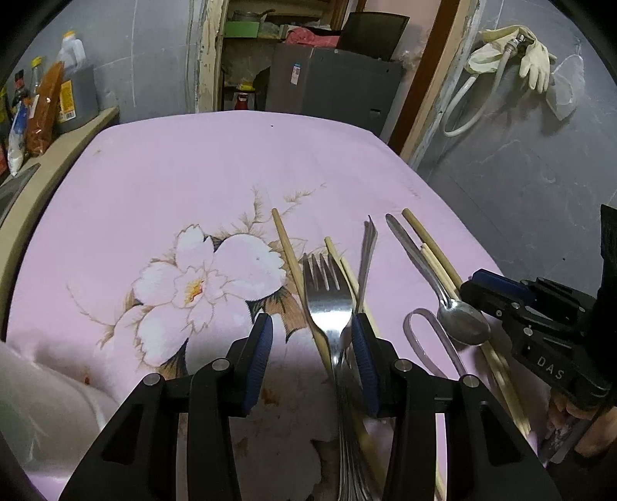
nearer item, the spot at pixel (249, 323) vs the spot at pixel (255, 204) = the spot at pixel (249, 323)
deeper of the spot at pixel (173, 206) and the spot at pixel (400, 101) = the spot at pixel (400, 101)
farthest of the spot at pixel (187, 321) and the fork seen at (328, 301) = the fork seen at (328, 301)
more distant: the spot at pixel (387, 161) or the spot at pixel (248, 428) = the spot at pixel (387, 161)
